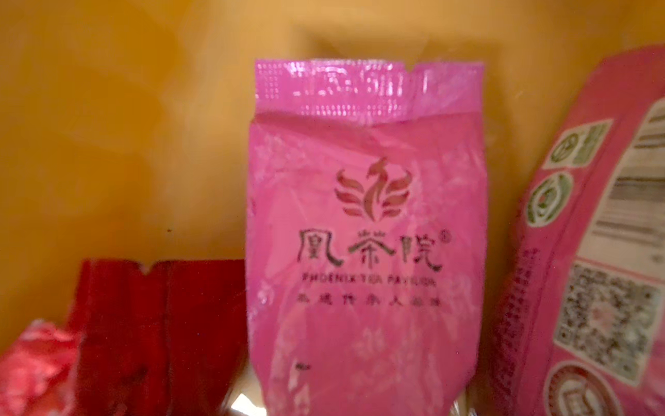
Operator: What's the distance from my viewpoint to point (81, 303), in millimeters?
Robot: 63 millimeters
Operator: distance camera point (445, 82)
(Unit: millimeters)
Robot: 81 millimeters
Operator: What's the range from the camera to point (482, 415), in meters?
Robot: 0.100 meters
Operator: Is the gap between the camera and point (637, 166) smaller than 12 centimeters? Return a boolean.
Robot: True
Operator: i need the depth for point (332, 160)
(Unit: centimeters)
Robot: 7.5 centimeters
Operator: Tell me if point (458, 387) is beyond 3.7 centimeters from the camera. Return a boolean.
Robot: True
